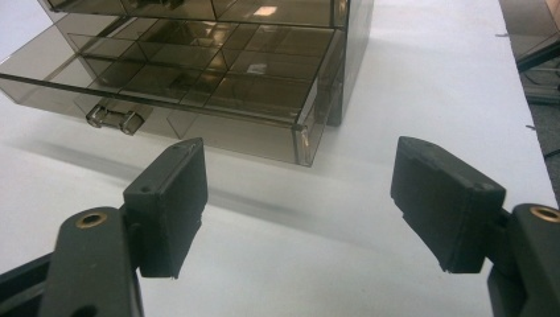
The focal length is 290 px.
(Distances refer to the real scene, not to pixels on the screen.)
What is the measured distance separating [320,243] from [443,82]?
17.0 centimetres

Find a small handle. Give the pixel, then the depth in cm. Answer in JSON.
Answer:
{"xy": [115, 119], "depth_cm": 16.1}

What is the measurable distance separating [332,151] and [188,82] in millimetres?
140

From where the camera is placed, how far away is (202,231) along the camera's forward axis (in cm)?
16.5

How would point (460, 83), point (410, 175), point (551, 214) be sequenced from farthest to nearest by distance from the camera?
point (460, 83) → point (410, 175) → point (551, 214)

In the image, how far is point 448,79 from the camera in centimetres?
23.0

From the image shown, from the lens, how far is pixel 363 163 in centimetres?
18.5

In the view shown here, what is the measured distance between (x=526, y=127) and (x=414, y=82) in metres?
0.081

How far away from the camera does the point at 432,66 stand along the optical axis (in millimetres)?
244

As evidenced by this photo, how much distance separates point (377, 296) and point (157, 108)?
14.1cm

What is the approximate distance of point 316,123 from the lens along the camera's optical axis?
151mm

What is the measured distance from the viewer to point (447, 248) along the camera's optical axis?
7.9 centimetres

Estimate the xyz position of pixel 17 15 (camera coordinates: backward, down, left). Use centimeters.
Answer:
(-42.4, -21.2, 38.8)

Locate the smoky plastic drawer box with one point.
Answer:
(218, 73)

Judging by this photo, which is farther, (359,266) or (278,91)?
(278,91)

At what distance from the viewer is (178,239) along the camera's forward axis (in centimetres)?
7.9

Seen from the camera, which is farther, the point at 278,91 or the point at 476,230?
the point at 278,91

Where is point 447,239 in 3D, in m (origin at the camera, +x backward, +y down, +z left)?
(-0.079, 0.023, -0.046)

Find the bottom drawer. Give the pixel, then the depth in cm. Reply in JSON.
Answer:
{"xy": [164, 93], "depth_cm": 24.6}

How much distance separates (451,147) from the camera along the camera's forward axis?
0.611 ft
